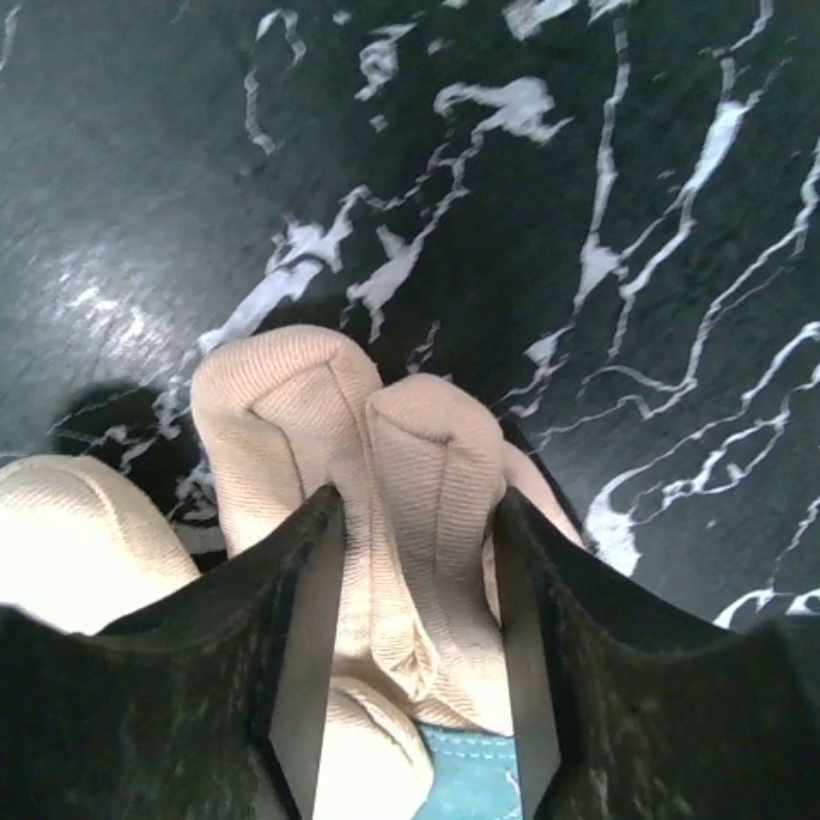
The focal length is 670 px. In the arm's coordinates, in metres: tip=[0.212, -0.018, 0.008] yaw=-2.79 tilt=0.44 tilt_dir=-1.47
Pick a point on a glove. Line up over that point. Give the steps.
Glove: at (72, 547)
Going straight down, the gripper lands at: (419, 499)
Gap right in the image ~ -0.069 m
Gap up in the image ~ 0.004 m
Image right, in the arm's axes = (cos(yaw), sin(yaw)) = (cos(-2.79), sin(-2.79)) = (-0.939, -0.344)
Image up, in the arm's axes = (-sin(yaw), cos(yaw)) = (0.344, -0.939)
Move = gap right * image right + gap up * image up = -0.069 * (-0.939, -0.344) + 0.004 * (0.344, -0.939) = (0.066, 0.020) m
Target = tip + move = (0.212, -0.018) + (0.066, 0.020) = (0.278, 0.002) m
Distance to move = sqrt(0.066**2 + 0.020**2) = 0.069 m
Lined up to begin with (within 0.02 m)? 0.069 >= 0.02, so no
